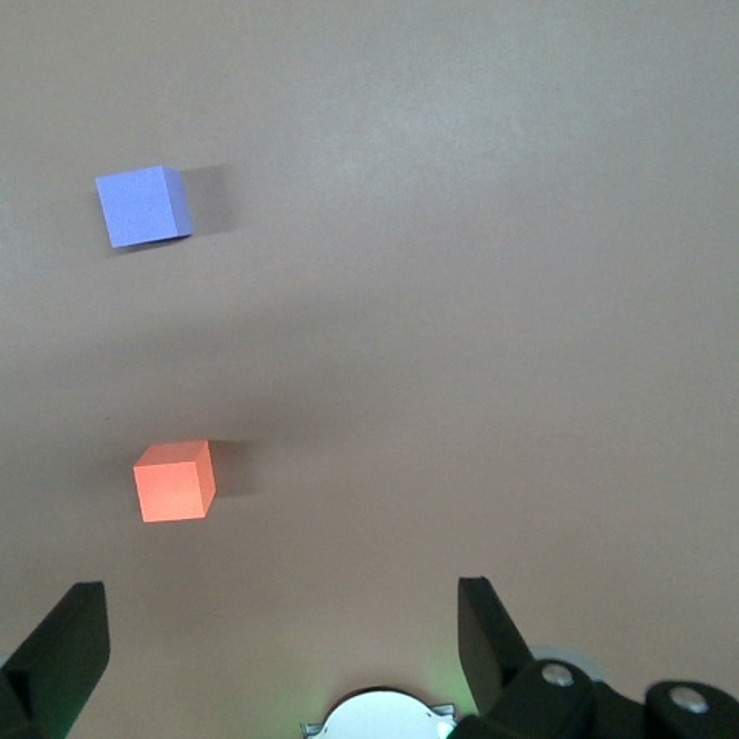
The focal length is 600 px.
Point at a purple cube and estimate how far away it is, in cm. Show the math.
Location: (145, 208)
Edge pixels: (103, 214), (186, 198)
Size in pixels = √((186 − 103)² + (214 − 198)²) = 85 px
Actual size ≈ 7.6 cm
Depth = focal length × actual size ÷ size in pixels = 600 × 7.6 ÷ 85 = 53.6 cm
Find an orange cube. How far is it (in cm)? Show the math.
Location: (176, 482)
Edge pixels: (136, 486), (214, 478)
Size in pixels = √((214 − 136)² + (486 − 478)²) = 78 px
Actual size ≈ 7.8 cm
Depth = focal length × actual size ÷ size in pixels = 600 × 7.8 ÷ 78 = 60.0 cm
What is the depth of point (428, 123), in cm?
54.4
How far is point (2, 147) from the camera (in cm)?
55.6
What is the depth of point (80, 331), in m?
0.60
